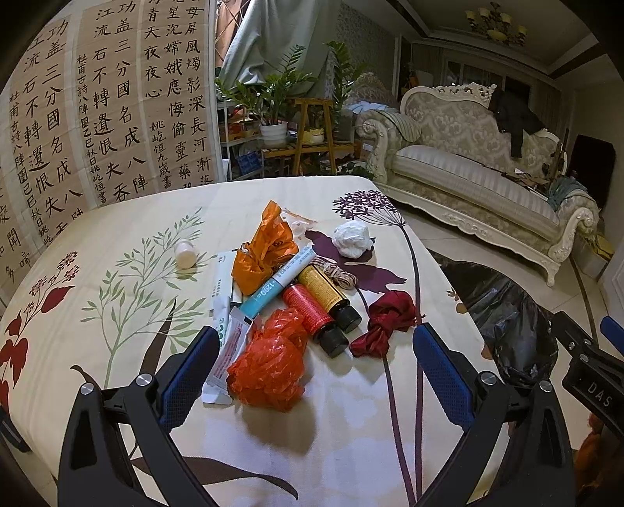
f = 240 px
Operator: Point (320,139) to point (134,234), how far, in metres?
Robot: 1.152 m or so.
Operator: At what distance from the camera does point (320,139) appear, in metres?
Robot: Looks like 1.212 m.
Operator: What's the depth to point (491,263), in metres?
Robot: Maybe 1.242 m.
